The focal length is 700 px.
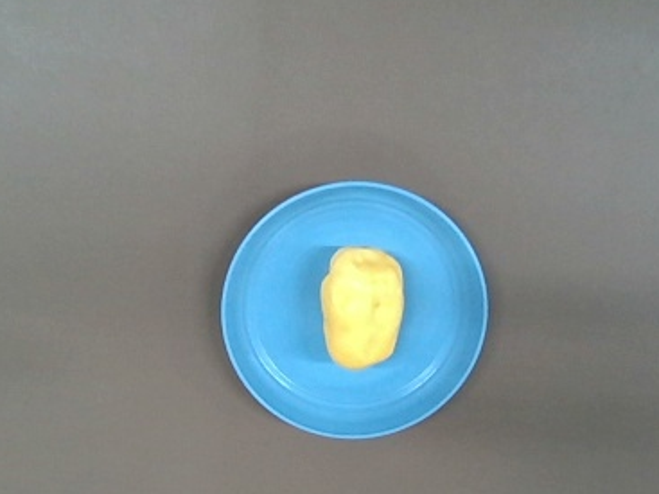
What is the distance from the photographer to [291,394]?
53.4 centimetres

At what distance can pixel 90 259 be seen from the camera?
52.6cm

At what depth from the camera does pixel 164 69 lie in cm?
50.5

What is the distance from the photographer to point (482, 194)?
0.525 m

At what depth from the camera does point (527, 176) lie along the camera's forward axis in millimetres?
523

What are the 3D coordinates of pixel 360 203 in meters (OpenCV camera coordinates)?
(0.022, -0.031, 0.517)

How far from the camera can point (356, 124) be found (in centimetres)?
51.5

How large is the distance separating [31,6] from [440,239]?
0.334 m

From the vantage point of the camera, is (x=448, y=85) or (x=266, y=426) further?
(x=266, y=426)

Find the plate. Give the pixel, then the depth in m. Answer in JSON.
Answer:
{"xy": [272, 313], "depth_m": 0.528}

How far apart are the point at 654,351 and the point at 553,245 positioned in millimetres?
121

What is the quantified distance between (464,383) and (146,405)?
255 mm

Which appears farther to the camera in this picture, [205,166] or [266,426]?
[266,426]

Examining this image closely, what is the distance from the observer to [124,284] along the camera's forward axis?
530mm

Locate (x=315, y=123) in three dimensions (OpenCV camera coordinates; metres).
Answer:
(-0.011, -0.089, 0.514)

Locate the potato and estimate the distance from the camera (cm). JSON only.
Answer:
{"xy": [363, 308], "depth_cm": 48.0}

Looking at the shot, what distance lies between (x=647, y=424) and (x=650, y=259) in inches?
5.38

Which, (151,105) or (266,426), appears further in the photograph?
(266,426)

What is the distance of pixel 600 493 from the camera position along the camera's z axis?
56.5cm
